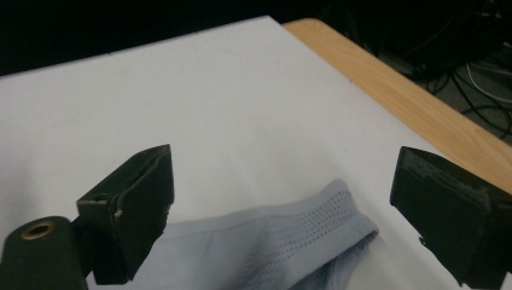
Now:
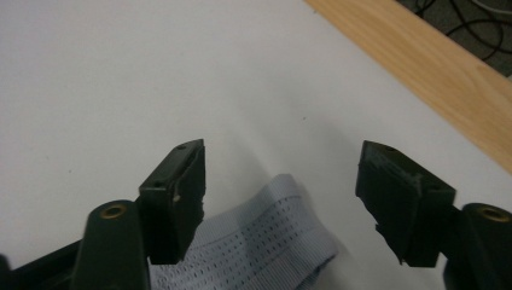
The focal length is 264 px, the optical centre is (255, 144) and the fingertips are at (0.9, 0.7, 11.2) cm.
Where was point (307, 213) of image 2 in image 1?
[354, 204]
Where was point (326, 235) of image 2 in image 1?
[366, 219]
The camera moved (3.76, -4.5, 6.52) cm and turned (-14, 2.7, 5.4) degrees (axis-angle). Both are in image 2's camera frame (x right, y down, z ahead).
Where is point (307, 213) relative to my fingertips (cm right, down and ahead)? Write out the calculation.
Same point in image 1: (354, 204)
Lens distortion: small
Corrected for the turn = (354, 204) rotated by (14, -2.7, -5.4) degrees = (340, 130)
Shift in y = 130 − 213 = -83 px
Pixels from centre = 130 − 144 = -14 px
Depth = (focal length × move down − pixels from centre × move ahead) / shift = (264 × (-4.5) − (-14) × 6.52) / (-83) = (-1188 − (-91.28)) / (-83) = -1096.72 / (-83) = 13.2 cm
Right of the camera = (x − centre x) × depth / focal length = (307 − 255) × 13.2 / 264 = 2.6 cm
Down from the camera = (y − centre y) × depth / focal length = (213 − 144) × 13.2 / 264 = 3.4 cm
Offset = (right, down, depth) − fingertips = (2.6, 3.4, 13.2) − (0.9, 0.7, 11.2) = (1.7, 2.7, 2.0) cm
Would closing now pinch that exact spot? no
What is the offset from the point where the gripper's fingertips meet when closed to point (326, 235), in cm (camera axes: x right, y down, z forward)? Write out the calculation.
Same point in image 1: (366, 219)
Lens distortion: small
Corrected for the turn = (366, 219) rotated by (14, -2.7, -5.4) degrees = (351, 142)
Shift in y = 142 − 235 = -93 px
Pixels from centre = 142 − 144 = -2 px
Depth = (focal length × move down − pixels from centre × move ahead) / shift = (264 × (-4.5) − (-2) × 6.52) / (-93) = (-1188 − (-13.04)) / (-93) = -1174.96 / (-93) = 12.6 cm
Right of the camera = (x − centre x) × depth / focal length = (326 − 255) × 12.6 / 264 = 3.4 cm
Down from the camera = (y − centre y) × depth / focal length = (235 − 144) × 12.6 / 264 = 4.3 cm
Offset = (right, down, depth) − fingertips = (3.4, 4.3, 12.6) − (0.9, 0.7, 11.2) = (2.5, 3.6, 1.4) cm
Would closing now pinch that exact spot? no
